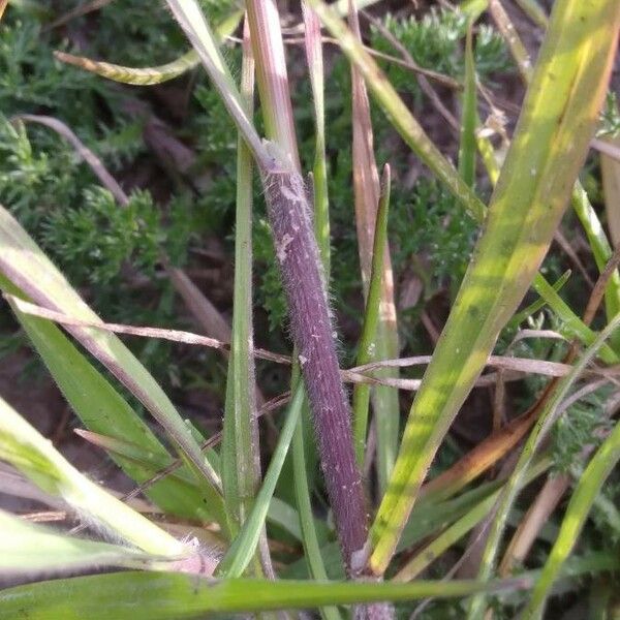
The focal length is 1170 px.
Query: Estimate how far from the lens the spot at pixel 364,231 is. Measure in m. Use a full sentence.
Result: The spot at pixel 364,231 sits 0.177 m from the camera.
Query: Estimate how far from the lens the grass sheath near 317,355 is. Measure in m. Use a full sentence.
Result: The grass sheath near 317,355 sits 0.153 m from the camera.
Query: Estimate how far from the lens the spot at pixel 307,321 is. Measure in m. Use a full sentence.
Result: The spot at pixel 307,321 sits 0.153 m from the camera.
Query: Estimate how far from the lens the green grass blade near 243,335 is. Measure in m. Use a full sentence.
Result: The green grass blade near 243,335 sits 0.154 m from the camera.
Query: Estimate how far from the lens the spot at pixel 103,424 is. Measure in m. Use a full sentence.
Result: The spot at pixel 103,424 sits 0.159 m from the camera.
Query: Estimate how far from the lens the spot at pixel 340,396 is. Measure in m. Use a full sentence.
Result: The spot at pixel 340,396 sits 0.154 m from the camera.
